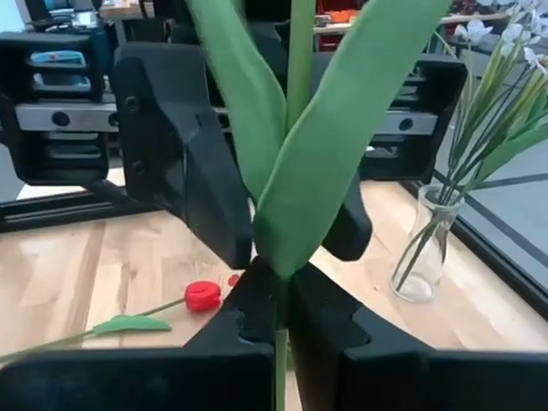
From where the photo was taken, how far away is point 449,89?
0.160m

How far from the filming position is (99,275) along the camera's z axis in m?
0.503

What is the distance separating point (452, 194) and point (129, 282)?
1.362ft

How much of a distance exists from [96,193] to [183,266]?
215 millimetres

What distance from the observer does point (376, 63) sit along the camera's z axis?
0.263ft

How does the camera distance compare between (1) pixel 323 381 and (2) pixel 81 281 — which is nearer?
(1) pixel 323 381

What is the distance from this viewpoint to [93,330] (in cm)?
42.1

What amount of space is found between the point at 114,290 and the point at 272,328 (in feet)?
1.569

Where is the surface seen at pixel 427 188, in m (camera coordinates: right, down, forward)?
(0.170, -0.018, 0.424)

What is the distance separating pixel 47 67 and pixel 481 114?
36.3 cm

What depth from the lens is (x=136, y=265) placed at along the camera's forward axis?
52.2 centimetres

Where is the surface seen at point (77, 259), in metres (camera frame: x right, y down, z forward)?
(-0.296, 0.081, 0.529)

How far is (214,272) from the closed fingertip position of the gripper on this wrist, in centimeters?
42.0

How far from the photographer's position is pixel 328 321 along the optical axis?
2.70 inches

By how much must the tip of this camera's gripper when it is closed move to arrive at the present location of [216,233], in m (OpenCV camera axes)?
(-0.017, -0.012, -0.019)

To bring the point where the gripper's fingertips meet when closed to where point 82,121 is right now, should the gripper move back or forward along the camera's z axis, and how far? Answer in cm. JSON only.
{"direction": "forward", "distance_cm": 2.4}

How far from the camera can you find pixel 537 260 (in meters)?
1.841

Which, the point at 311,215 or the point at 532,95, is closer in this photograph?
the point at 311,215

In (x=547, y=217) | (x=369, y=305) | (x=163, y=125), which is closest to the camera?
(x=163, y=125)

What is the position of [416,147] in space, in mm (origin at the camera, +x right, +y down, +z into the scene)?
(64, -26, 173)

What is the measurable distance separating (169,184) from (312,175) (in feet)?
0.200

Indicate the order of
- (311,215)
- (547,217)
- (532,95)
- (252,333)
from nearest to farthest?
(252,333), (311,215), (532,95), (547,217)

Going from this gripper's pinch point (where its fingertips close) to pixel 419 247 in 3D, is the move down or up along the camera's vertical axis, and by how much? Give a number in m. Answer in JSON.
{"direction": "down", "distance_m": 0.030}

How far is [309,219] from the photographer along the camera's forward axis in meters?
0.090

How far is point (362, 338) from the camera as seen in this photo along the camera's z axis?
6.2cm

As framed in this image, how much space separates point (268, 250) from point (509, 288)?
512mm

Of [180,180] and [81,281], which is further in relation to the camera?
[81,281]
